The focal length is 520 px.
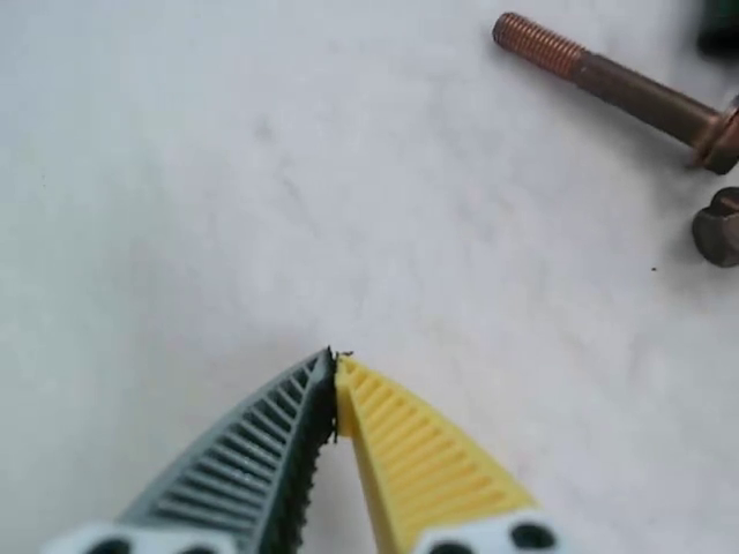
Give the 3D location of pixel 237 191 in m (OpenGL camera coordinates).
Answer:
(-0.048, 0.032, -0.188)

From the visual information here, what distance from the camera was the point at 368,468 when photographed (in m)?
0.097

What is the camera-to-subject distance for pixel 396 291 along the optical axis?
0.530 feet

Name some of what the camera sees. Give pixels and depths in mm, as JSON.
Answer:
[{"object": "table", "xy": [173, 172], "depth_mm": 196}]

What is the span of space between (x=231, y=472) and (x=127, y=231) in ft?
0.446

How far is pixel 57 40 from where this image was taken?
230 mm

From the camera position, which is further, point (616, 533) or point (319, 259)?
point (319, 259)

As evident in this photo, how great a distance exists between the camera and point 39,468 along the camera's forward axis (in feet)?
0.625

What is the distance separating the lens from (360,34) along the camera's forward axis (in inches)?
7.36

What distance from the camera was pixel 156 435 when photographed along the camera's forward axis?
0.178 m

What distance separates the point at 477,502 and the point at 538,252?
8.5cm

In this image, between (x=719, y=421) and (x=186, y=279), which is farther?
(x=186, y=279)

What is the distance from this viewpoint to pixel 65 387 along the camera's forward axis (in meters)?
0.192

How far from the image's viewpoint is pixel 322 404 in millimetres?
117

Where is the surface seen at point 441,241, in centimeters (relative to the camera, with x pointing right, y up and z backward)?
(2.2, 1.2, -16.1)

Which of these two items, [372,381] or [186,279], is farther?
[186,279]

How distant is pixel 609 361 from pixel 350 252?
8.3 centimetres

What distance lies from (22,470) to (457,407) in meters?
0.164
